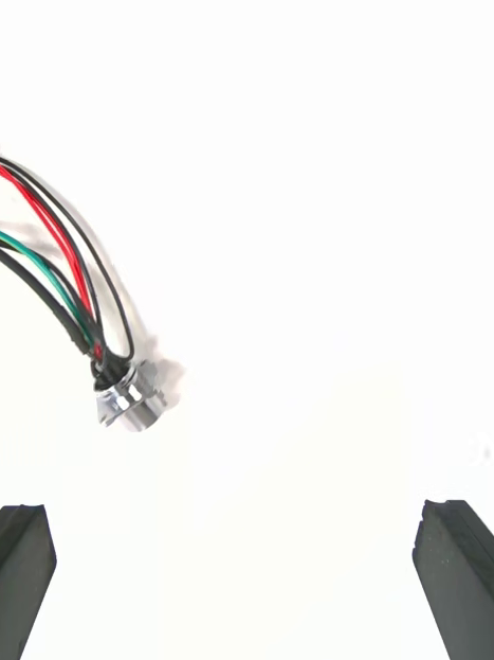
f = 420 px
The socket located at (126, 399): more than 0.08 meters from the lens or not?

yep

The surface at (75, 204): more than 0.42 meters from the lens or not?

nope

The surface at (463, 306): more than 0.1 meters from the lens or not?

yep

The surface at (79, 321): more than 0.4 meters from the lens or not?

nope

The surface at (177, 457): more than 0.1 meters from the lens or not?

yep

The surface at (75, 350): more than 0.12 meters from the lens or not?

yep

